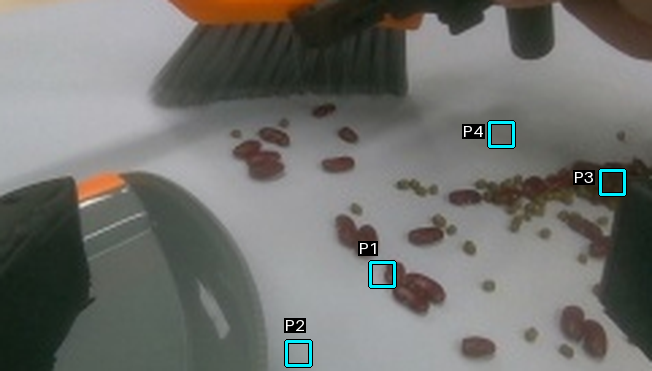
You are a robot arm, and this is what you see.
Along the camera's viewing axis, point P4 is 0.331 m out.
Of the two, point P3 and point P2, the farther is point P3.
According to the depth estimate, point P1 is 0.234 m from the camera.
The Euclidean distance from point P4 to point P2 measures 0.190 m.
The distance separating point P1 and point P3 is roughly 0.150 m.
